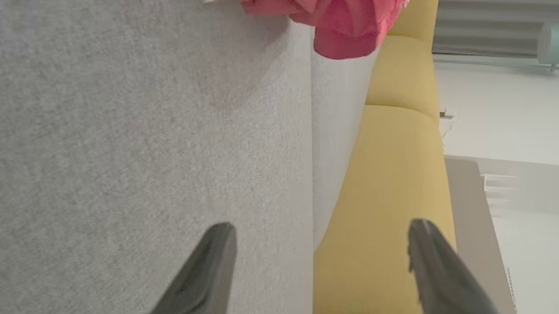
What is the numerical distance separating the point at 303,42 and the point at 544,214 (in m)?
2.109

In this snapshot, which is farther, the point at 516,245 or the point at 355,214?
the point at 516,245

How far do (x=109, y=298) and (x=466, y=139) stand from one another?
225.8 cm

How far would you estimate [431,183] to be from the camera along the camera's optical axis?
123.8 cm

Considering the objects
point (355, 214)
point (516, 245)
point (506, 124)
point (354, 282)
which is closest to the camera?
point (354, 282)

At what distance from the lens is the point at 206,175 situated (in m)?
0.224

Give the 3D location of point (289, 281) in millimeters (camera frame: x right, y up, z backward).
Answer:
(10, -116, -398)

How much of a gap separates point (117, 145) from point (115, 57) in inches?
1.21

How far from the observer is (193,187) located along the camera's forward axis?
214 mm

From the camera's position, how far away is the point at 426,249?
0.092 m

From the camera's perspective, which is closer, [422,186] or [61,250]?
[61,250]

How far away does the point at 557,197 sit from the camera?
78.09 inches

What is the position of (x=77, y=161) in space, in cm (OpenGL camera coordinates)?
(-6.6, -0.2, -14.9)

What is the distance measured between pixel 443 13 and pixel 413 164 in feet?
8.608

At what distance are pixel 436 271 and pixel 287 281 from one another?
0.321 m

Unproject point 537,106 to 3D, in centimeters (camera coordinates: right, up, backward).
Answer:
(157.1, 31.4, -255.6)

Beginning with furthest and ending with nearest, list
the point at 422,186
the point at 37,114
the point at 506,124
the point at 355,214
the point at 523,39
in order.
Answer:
the point at 523,39 > the point at 506,124 > the point at 422,186 > the point at 355,214 > the point at 37,114

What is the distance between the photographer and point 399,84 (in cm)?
194.7

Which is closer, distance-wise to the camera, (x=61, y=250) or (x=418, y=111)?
(x=61, y=250)

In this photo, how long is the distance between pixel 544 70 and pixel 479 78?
0.639 metres

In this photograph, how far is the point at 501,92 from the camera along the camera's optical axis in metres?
2.791

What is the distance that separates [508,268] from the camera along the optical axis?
170.7cm

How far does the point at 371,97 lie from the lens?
1822 millimetres
